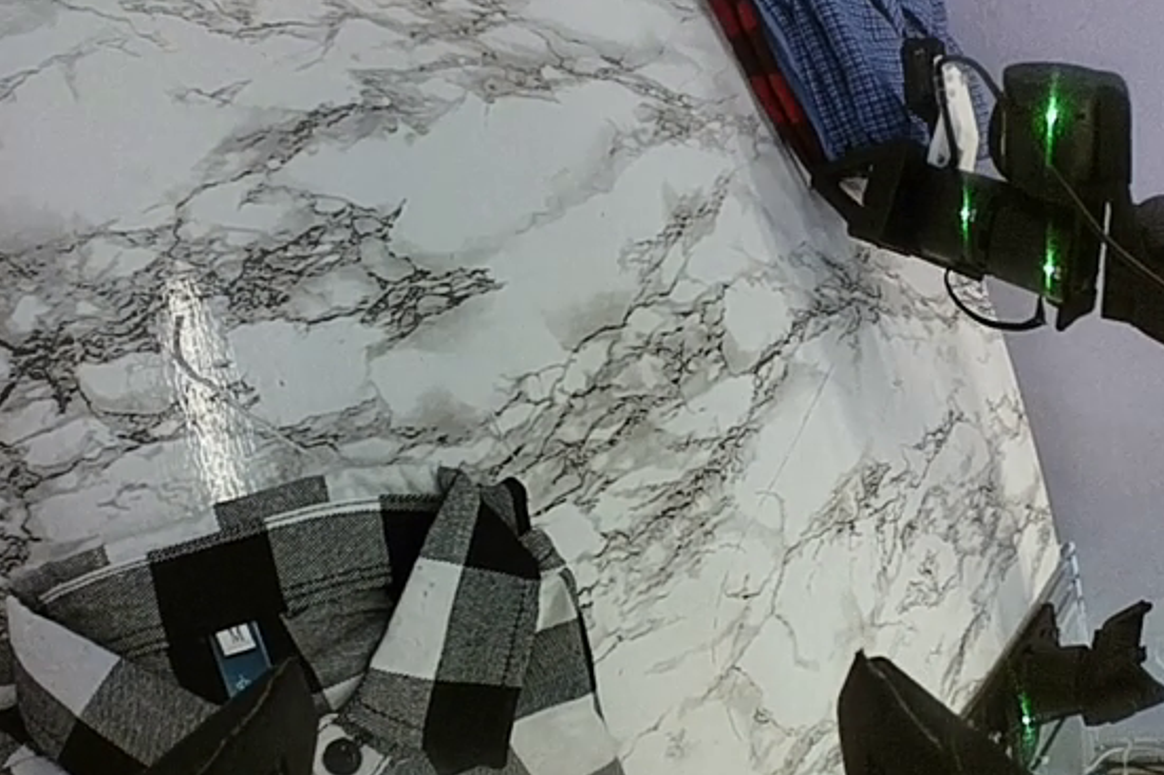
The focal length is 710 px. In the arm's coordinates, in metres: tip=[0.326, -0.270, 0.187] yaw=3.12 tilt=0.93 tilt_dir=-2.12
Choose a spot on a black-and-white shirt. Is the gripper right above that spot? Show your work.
Black-and-white shirt: at (415, 594)
Spot straight below the gripper: (331, 633)
Error right in the image ≈ 0.024 m
Error up in the image ≈ 0.014 m
Image right, in the arm's axes = (cos(yaw), sin(yaw)) = (cos(3.12), sin(3.12)) = (-1.000, 0.022)
Image up, in the arm's axes = (-sin(yaw), cos(yaw)) = (-0.022, -1.000)
Move = error right · image right + error up · image up = 0.024 · (-1.000, 0.022) + 0.014 · (-0.022, -1.000) = (-0.024, -0.013) m
Target = tip + move = (0.326, -0.270) + (-0.024, -0.013) = (0.302, -0.283) m
Distance to move = √((-0.024)² + (-0.013)²) = 0.027 m
Lined up (within 0.02 m)? 0.027 ≥ 0.02, so no
